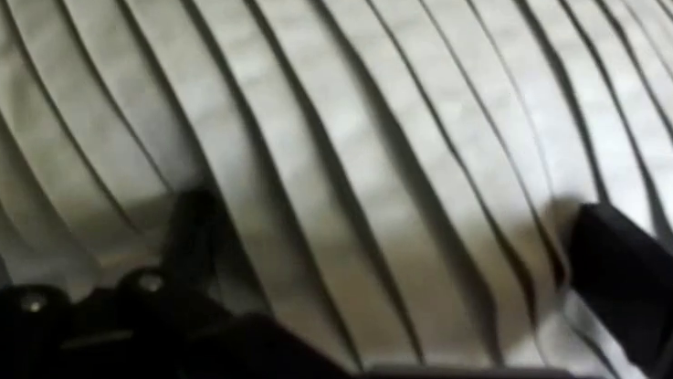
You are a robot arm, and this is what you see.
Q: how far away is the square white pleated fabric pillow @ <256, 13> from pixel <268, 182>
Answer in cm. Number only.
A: 4.1
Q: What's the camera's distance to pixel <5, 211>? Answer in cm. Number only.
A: 15.3
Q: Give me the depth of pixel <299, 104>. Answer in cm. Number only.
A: 15.2
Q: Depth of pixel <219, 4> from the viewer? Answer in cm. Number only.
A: 15.5
